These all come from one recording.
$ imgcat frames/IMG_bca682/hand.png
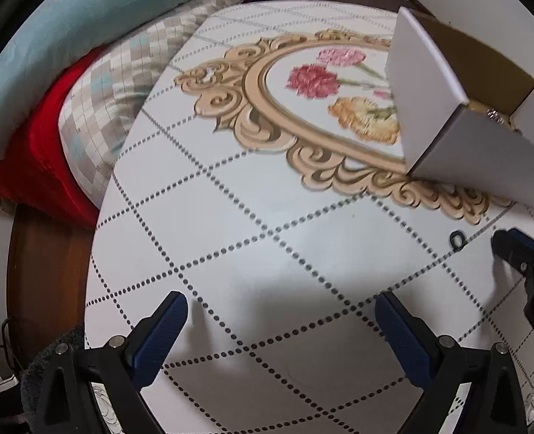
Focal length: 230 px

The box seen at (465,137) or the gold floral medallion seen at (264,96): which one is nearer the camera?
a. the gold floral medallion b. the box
b.
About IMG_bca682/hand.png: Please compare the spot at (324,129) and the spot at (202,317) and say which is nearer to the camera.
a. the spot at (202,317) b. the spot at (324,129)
a.
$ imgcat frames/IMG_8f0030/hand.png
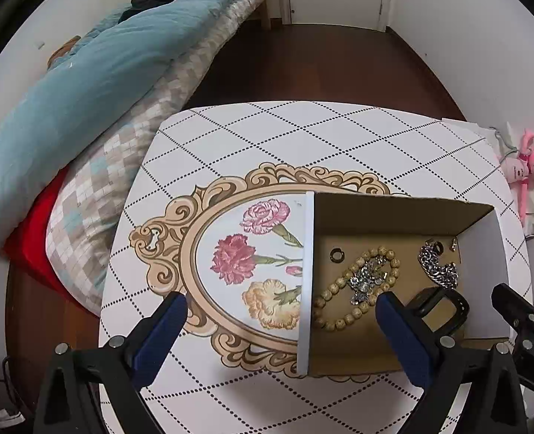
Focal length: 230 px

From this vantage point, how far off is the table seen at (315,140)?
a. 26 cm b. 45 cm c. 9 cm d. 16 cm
a.
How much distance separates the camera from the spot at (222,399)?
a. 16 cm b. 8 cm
a.
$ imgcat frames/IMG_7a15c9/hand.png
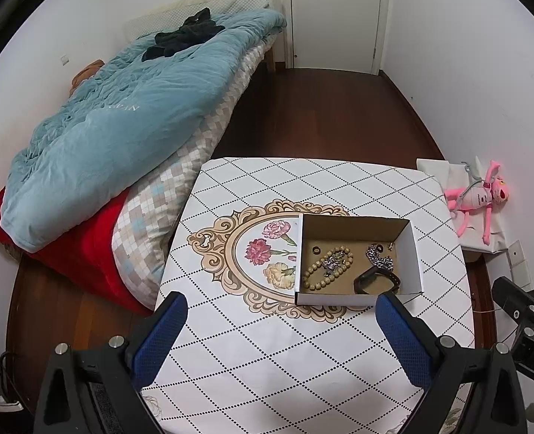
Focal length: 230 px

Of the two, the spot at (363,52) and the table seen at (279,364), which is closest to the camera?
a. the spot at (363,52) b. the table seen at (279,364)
b.
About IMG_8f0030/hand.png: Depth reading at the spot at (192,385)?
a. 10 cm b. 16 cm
b.
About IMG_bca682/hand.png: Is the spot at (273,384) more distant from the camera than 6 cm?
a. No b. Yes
b.
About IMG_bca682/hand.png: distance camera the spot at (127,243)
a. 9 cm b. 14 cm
b.
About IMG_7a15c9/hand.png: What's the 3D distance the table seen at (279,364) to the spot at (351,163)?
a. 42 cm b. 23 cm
a.
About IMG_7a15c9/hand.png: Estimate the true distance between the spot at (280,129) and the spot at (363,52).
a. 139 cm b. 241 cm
a.
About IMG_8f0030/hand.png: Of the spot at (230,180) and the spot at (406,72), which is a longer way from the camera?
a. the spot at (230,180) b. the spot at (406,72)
b.
